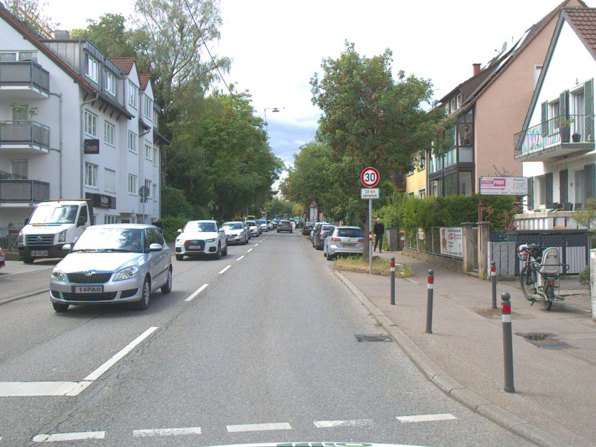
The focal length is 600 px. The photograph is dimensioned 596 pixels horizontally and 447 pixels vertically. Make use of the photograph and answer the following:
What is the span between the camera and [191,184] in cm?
5655

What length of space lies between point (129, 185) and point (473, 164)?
20656mm

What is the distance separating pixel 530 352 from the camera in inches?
290

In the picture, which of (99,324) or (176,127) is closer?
(99,324)

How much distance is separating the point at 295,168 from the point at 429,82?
109 feet

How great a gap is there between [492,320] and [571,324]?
120 centimetres

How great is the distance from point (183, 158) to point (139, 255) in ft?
152

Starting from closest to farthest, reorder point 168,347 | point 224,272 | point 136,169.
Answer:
1. point 168,347
2. point 224,272
3. point 136,169

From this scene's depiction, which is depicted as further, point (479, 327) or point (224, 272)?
point (224, 272)

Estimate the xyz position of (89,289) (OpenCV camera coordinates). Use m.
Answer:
(-3.54, 1.07, 10.20)

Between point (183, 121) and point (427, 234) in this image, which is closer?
point (427, 234)

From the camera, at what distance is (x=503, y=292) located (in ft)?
45.3

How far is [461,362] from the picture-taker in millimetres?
6671

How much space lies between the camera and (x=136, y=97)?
39.8m

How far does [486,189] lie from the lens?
17.0 metres

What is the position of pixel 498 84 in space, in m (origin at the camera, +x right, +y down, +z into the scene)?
(10.83, -7.15, 32.54)

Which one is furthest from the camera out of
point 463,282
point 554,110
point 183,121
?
point 183,121

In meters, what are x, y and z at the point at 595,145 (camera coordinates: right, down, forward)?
(10.12, -2.54, 20.51)

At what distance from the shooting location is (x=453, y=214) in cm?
2052

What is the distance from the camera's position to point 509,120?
105 feet

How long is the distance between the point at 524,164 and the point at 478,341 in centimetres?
2047

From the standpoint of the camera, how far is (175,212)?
5048 cm

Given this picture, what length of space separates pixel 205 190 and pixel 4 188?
38902mm
